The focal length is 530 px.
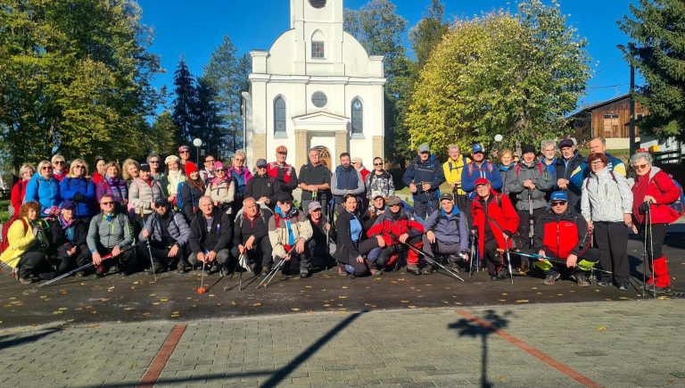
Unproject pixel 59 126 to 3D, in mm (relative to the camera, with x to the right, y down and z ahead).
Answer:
(-15439, -3696, 28656)

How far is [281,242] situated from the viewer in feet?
29.1

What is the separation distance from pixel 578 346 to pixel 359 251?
14.7 ft

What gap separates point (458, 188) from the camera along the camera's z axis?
34.0 ft

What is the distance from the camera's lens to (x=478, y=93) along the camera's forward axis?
103 feet

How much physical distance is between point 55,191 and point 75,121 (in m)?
21.3

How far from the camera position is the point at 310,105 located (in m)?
37.5

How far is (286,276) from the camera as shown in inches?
351

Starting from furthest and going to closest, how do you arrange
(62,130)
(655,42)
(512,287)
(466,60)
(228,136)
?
1. (228,136)
2. (466,60)
3. (62,130)
4. (655,42)
5. (512,287)

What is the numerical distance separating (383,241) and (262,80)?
30.0m

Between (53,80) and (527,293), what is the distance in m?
28.6

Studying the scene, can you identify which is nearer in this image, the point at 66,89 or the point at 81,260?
the point at 81,260

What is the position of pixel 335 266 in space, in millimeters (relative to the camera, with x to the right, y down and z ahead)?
(-127, 1367, 9945)

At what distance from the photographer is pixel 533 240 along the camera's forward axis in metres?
8.35

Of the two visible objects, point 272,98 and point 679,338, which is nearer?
point 679,338

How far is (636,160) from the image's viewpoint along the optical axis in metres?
7.51

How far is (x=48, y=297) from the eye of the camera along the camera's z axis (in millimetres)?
7543

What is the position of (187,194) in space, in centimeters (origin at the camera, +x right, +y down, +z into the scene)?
(-289, 0, 983)

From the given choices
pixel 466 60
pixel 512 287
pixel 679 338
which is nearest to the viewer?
pixel 679 338

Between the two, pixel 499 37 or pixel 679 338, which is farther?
pixel 499 37

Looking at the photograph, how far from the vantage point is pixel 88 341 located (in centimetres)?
531

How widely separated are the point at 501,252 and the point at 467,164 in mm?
2034

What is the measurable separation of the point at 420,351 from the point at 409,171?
612 centimetres
